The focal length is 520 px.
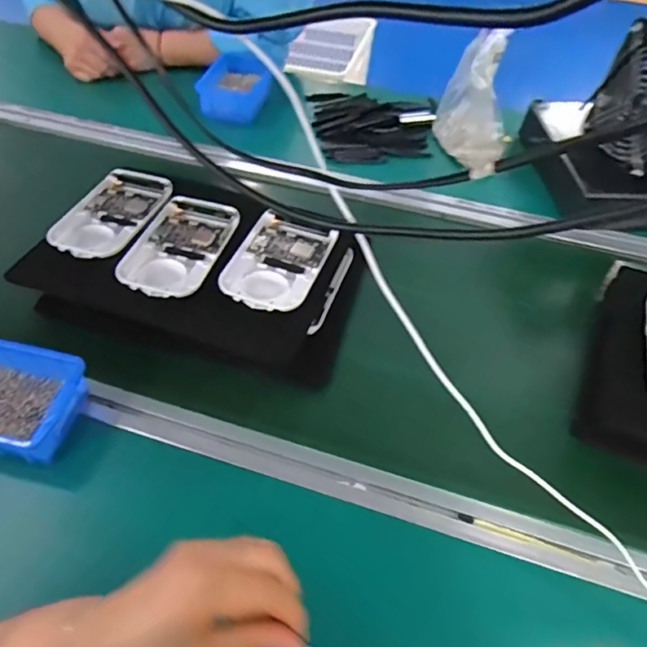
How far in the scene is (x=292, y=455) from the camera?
49.6 cm

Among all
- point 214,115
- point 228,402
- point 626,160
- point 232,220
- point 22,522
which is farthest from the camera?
point 214,115

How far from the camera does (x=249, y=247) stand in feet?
1.950

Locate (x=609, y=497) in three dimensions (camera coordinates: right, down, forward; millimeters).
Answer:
(271, 167, 508)

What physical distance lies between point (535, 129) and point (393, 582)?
0.727 m

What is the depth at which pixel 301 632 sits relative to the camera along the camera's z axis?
28.1 cm

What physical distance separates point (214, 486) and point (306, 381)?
142mm

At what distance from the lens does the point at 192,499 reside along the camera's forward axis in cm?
48.3

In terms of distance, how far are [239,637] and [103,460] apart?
0.260 meters

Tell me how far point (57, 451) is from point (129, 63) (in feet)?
2.710

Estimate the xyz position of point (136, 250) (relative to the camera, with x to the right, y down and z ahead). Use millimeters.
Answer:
(-211, -81, 571)

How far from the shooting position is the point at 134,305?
53.7 cm

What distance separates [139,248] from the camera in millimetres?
574

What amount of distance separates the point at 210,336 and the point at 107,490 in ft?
0.599

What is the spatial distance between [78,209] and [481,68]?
549 millimetres

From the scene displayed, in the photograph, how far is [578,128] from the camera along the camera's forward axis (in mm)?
808

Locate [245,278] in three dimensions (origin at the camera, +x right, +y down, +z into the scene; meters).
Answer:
(-0.087, -0.048, 0.564)

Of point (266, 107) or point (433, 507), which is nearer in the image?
point (433, 507)

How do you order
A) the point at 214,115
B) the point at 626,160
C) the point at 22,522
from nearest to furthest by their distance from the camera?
the point at 22,522 → the point at 626,160 → the point at 214,115

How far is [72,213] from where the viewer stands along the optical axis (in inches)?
24.00

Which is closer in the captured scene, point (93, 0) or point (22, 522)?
point (22, 522)

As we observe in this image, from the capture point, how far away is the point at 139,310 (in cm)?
53.6

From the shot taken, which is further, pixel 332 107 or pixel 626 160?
pixel 332 107
